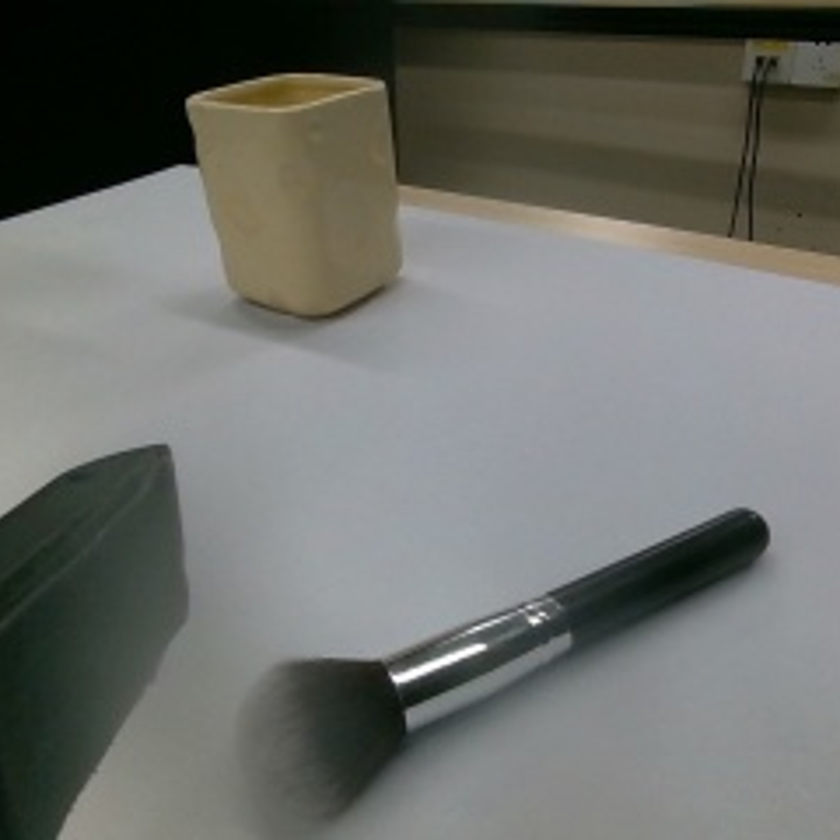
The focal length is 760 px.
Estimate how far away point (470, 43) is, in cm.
158.5
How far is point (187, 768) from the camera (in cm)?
19.0
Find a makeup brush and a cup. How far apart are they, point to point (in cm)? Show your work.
Makeup brush: at (330, 712), depth ≈ 17.5 cm
Cup: at (295, 148), depth ≈ 35.2 cm
Difference across the image ≈ 20.1 cm
Depth difference = 35.2 - 17.5 = 17.7 cm
Straight-line distance = √(difference across the image² + depth difference²) = √(20.1² + 17.7²) = 26.8 cm
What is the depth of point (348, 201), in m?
0.38
